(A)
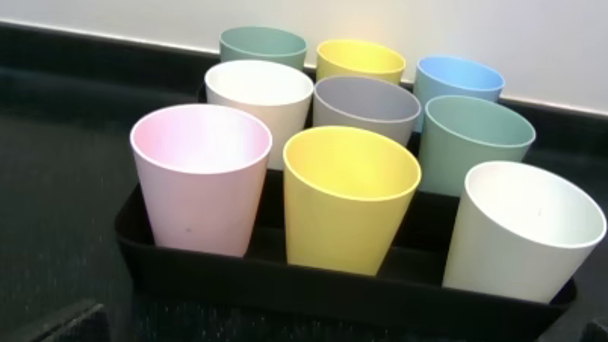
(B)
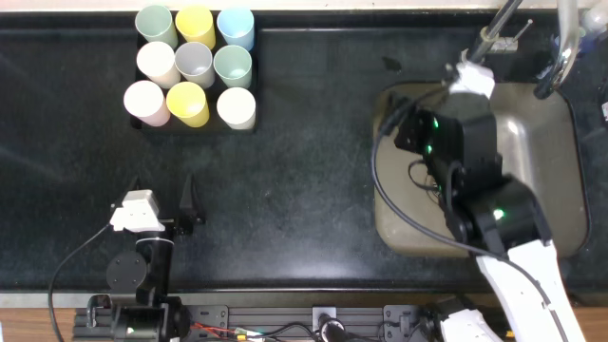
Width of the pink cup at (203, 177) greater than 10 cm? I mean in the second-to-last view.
No.
